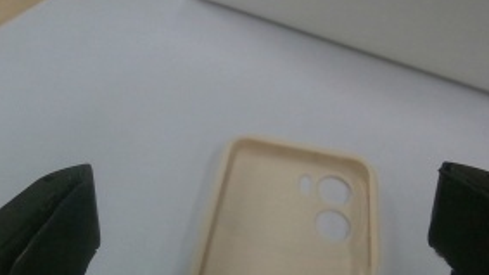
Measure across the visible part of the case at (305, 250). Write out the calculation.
True span: about 8.4 cm
Edges: (199, 250), (377, 250)
Span in pixels = 377 - 199 = 178 px
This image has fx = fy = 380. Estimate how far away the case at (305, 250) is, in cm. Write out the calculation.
Distance = focal length * true span / span in pixels = 380 * 8.4 / 178 = 17.9 cm
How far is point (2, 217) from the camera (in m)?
0.069
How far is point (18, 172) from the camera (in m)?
0.192
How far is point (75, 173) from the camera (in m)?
0.086
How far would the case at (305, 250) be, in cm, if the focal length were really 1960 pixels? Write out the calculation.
Distance = focal length * true span / span in pixels = 1960 * 8.4 / 178 = 92.5 cm
